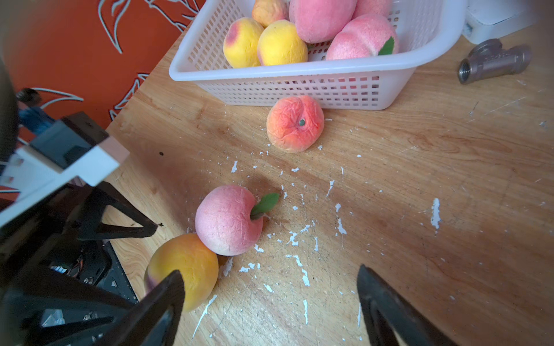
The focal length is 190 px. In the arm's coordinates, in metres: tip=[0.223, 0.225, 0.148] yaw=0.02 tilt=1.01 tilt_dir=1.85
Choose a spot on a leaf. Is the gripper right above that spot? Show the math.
Leaf: at (268, 202)
Going straight down, the gripper lands at: (320, 280)
Gap right in the image ~ -0.047 m
Gap up in the image ~ 0.077 m
Image right, in the arm's axes = (cos(yaw), sin(yaw)) = (cos(0.02), sin(0.02)) = (1.000, 0.020)
Image up, in the arm's axes = (-sin(yaw), cos(yaw)) = (-0.020, 1.000)
Move = gap right * image right + gap up * image up = -0.047 * (1.000, 0.020) + 0.077 * (-0.020, 1.000) = (-0.049, 0.076) m
New position = tip + move = (0.223, 0.225) + (-0.049, 0.076) = (0.174, 0.301) m
Length of the move = sqrt((-0.049)**2 + 0.076**2) = 0.090 m
Lined up (within 0.02 m)? 0.090 >= 0.02, so no
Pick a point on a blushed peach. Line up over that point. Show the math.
Blushed peach: at (295, 118)
Going straight down, the gripper lands at: (320, 280)
Gap right in the image ~ 0.000 m
Gap up in the image ~ 0.153 m
Image right, in the arm's axes = (cos(yaw), sin(yaw)) = (cos(0.02), sin(0.02)) = (1.000, 0.020)
Image up, in the arm's axes = (-sin(yaw), cos(yaw)) = (-0.020, 1.000)
Move = gap right * image right + gap up * image up = 0.000 * (1.000, 0.020) + 0.153 * (-0.020, 1.000) = (-0.003, 0.153) m
New position = tip + move = (0.223, 0.225) + (-0.003, 0.153) = (0.220, 0.378) m
Length of the move = sqrt((-0.003)**2 + 0.153**2) = 0.153 m
Already lined up (within 0.02 m)? 0.153 >= 0.02, so no
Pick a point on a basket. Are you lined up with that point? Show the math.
Basket: at (362, 83)
Going straight down, the gripper lands at: (320, 280)
Gap right in the image ~ 0.074 m
Gap up in the image ~ 0.167 m
Image right, in the arm's axes = (cos(yaw), sin(yaw)) = (cos(0.02), sin(0.02)) = (1.000, 0.020)
Image up, in the arm's axes = (-sin(yaw), cos(yaw)) = (-0.020, 1.000)
Move = gap right * image right + gap up * image up = 0.074 * (1.000, 0.020) + 0.167 * (-0.020, 1.000) = (0.071, 0.168) m
New position = tip + move = (0.223, 0.225) + (0.071, 0.168) = (0.294, 0.393) m
Length of the move = sqrt(0.071**2 + 0.168**2) = 0.182 m
Lined up (within 0.02 m)? 0.182 >= 0.02, so no
